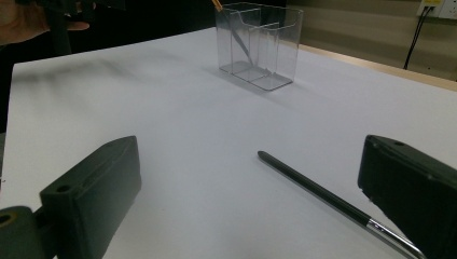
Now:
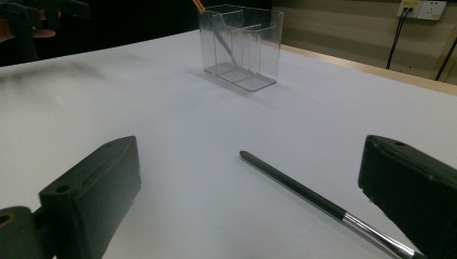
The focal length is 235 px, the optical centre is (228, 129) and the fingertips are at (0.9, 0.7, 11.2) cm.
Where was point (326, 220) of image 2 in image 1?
[349, 225]
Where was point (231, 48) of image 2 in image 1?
[248, 46]
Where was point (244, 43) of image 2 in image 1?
[261, 42]
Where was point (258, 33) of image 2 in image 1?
[276, 32]
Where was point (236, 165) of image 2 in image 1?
[253, 165]
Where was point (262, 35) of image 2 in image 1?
[280, 34]
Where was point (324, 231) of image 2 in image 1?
[348, 237]
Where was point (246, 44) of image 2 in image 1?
[263, 43]
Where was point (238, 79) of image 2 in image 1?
[254, 78]
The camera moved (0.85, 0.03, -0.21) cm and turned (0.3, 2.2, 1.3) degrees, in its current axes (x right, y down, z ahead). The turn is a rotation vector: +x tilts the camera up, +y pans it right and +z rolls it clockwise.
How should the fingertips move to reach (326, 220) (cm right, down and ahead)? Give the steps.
In image 1: (349, 225)
Lens distortion: small
Without the rotation = (349, 225) rotated by (-0.3, -2.2, -1.3) degrees = (340, 222)
Parallax in x = 340 - 326 = 14 px
Pixels from centre = 340 - 228 = 112 px
Depth = (focal length · move right - pixels from centre · move ahead) / parallax = (235 · 0.85 - 112 · (-0.21)) / 14 = (199.75 - (-23.52)) / 14 = 223.27 / 14 = 15.9 cm
Right of the camera ≈ 6.8 cm
Down from the camera ≈ 6.3 cm
Offset = (right, down, depth) - fingertips = (6.8, 6.3, 15.9) - (0.9, 0.7, 11.2) = (5.9, 5.6, 4.7) cm
Between the fingers? no
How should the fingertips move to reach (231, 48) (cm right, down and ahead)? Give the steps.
In image 1: (248, 46)
Lens distortion: small
Without the rotation = (248, 46) rotated by (-0.3, -2.2, -1.3) degrees = (237, 47)
Parallax in x = 237 - 231 = 6 px, too small to triangulate
Depth by eye ≈ 33.1 cm
Right of the camera = (x - centre x) · depth / focal length = (231 - 228) · 33.1 / 235 = 0.4 cm
Down from the camera = (y - centre y) · depth / focal length = (48 - 129) · 33.1 / 235 = -11.4 cm
Offset = (right, down, depth) - fingertips = (0.4, -11.4, 33.1) - (0.9, 0.7, 11.2) = (-0.5, -12.1, 21.9) cm
Between the fingers? no
